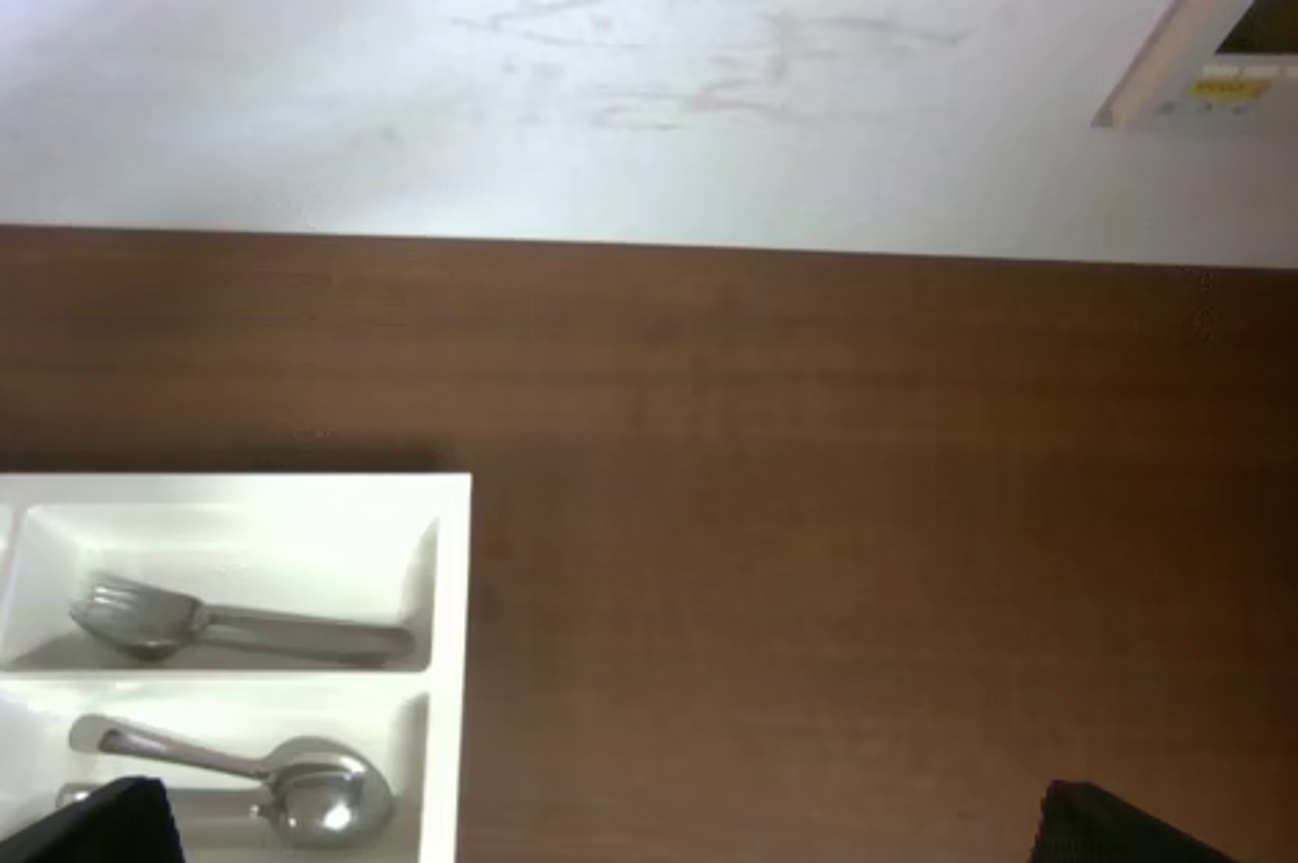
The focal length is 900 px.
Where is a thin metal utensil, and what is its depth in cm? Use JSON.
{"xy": [150, 620], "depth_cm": 53.3}
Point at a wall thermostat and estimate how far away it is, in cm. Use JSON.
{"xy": [1252, 65], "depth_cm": 46.5}
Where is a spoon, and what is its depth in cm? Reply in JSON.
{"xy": [322, 803], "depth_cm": 49.7}
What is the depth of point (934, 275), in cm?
63.8
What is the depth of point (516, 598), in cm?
55.1
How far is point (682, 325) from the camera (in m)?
0.622
